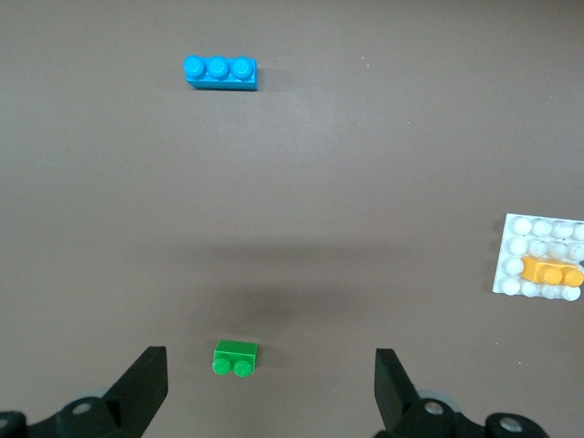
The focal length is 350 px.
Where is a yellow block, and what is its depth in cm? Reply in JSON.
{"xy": [548, 271], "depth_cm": 49.9}
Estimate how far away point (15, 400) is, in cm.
58.4
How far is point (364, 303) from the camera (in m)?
0.561
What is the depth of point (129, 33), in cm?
50.1
